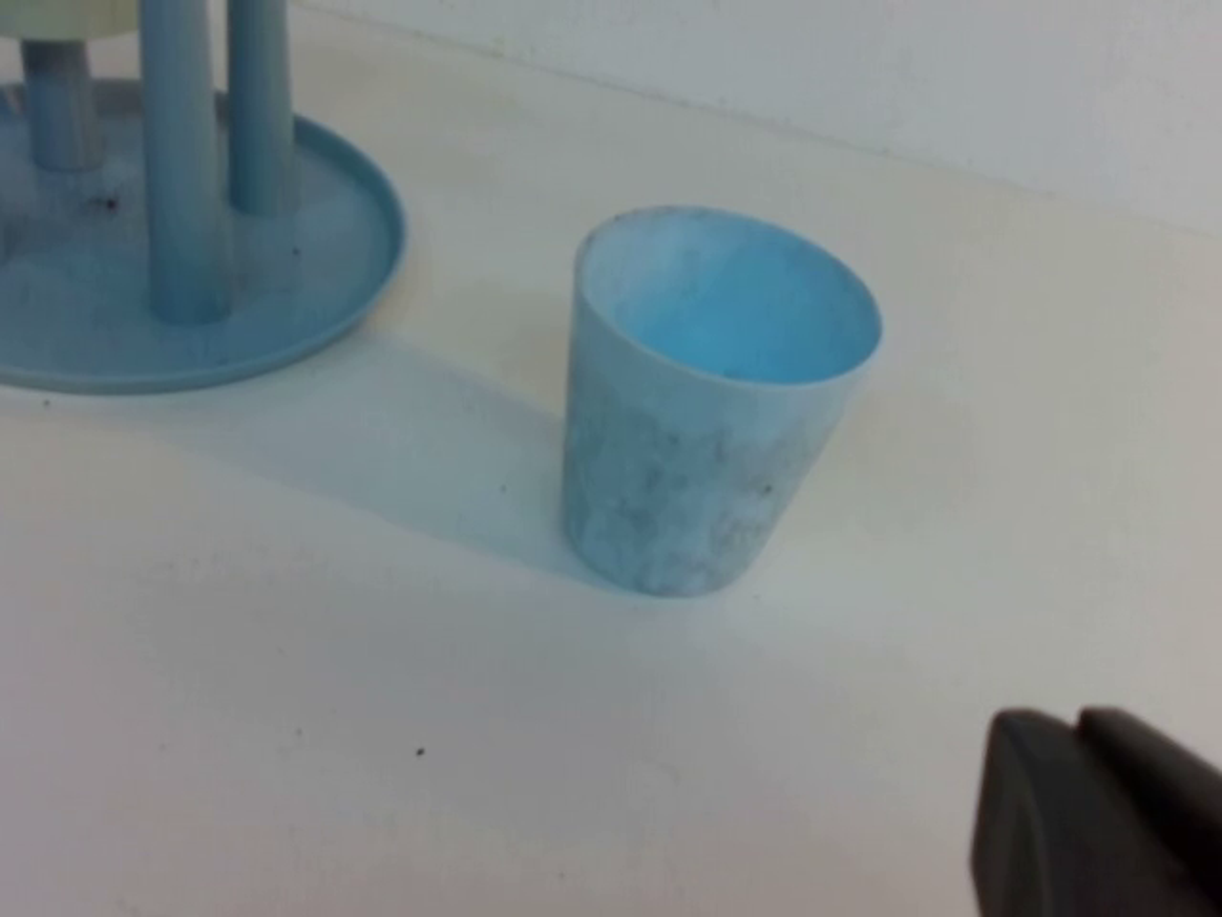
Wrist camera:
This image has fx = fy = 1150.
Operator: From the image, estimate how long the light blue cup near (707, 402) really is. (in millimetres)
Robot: It's about 105 mm long.
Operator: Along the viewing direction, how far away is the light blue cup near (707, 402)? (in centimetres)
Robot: 26.6 cm.
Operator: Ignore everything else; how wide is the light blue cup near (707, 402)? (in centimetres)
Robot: About 6.9 cm, judging by the image.
